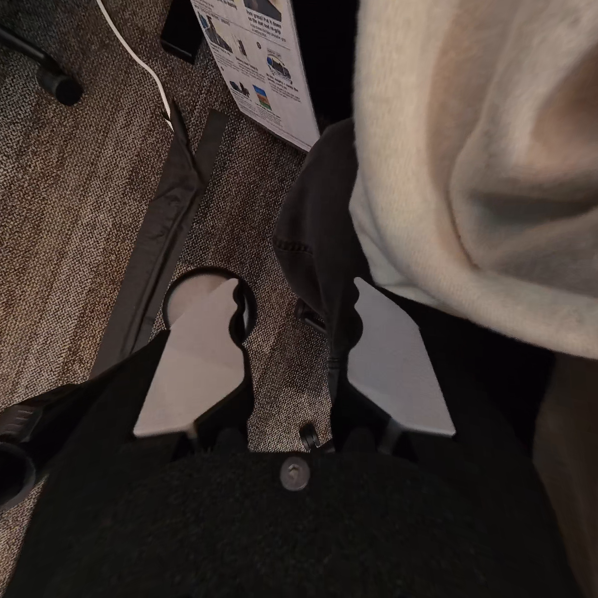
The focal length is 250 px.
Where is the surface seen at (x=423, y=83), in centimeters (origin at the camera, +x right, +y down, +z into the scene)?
(2.7, -4.7, 5.5)

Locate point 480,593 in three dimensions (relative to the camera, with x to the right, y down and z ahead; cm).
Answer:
(2.6, 4.3, 3.6)

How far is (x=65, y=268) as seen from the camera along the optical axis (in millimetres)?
633

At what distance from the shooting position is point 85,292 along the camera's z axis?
64.5 cm

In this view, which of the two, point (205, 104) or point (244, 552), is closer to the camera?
point (244, 552)

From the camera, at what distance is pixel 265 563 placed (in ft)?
0.127

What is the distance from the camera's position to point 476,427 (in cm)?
6.1

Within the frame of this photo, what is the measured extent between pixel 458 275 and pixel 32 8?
1059 mm

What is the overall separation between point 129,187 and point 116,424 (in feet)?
2.506

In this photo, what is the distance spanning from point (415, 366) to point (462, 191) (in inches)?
1.94

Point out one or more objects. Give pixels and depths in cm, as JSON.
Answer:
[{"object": "pale sleeve", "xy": [469, 145], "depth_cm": 5.5}]

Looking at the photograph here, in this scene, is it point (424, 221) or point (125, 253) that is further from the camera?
point (125, 253)

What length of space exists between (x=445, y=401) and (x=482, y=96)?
7.1 cm

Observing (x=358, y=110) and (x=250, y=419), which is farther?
(x=250, y=419)

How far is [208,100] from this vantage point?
653 mm

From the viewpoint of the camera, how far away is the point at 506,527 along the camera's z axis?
4.5cm

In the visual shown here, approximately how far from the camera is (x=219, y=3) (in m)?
0.372

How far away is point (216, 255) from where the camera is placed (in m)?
0.691
